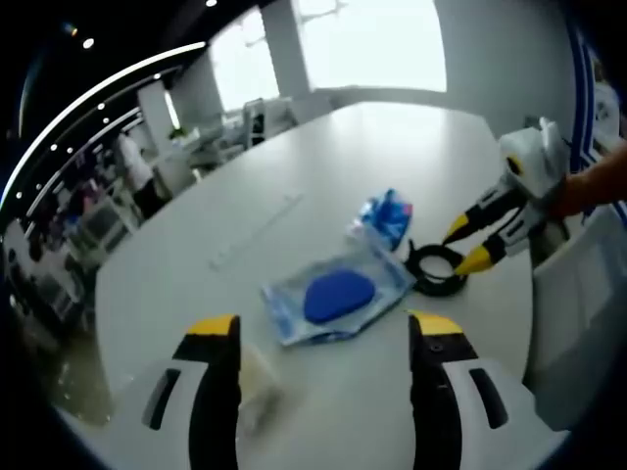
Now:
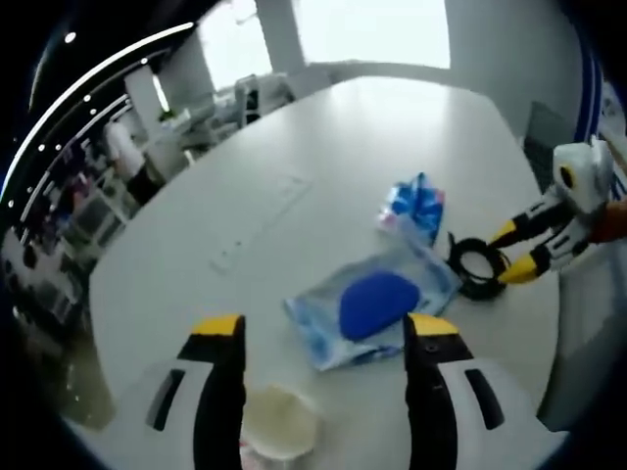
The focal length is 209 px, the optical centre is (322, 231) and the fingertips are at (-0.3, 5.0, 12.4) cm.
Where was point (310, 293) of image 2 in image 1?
[282, 283]
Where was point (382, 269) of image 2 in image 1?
[345, 268]
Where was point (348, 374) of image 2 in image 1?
[307, 351]
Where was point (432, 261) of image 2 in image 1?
[389, 262]
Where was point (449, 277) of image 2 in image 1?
[403, 275]
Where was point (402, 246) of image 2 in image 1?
[364, 249]
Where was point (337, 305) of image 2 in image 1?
[303, 294]
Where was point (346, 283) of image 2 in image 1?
[313, 277]
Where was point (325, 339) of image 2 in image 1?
[290, 320]
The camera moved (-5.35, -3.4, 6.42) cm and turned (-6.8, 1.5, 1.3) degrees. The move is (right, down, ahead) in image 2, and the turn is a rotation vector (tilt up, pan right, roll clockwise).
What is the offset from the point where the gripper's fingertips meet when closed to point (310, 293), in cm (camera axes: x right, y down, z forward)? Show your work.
In image 1: (282, 283)
Lens distortion: small
Without the rotation = (282, 283) rotated by (6.8, -1.5, -1.3) degrees = (278, 258)
Disparity in y = 258 − 293 = -35 px
Pixels from centre = 258 − 231 = 27 px
Depth = (focal length × move down − pixels from centre × move ahead) / disparity = (209 × (-3.4) − 27 × 6.42) / (-35) = (-710.6 − 173.34) / (-35) = -883.94 / (-35) = 25.3 cm
Right of the camera ≈ -1.5 cm
Down from the camera ≈ 7.7 cm
Offset = (right, down, depth) − fingertips = (-1.5, 7.7, 25.3) − (-0.3, 5.0, 12.4) = (-1.2, 2.7, 12.9) cm
Would the fingertips close on that exact spot? no
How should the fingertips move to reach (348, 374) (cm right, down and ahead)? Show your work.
In image 1: (307, 351)
Lens distortion: too large to triangulate
Depth by eye ≈ 20.2 cm
Right of the camera ≈ 3.0 cm
Down from the camera ≈ 16.8 cm
Offset = (right, down, depth) − fingertips = (3.0, 16.8, 20.2) − (-0.3, 5.0, 12.4) = (3.3, 11.8, 7.8) cm
Would the fingertips close on that exact spot? no
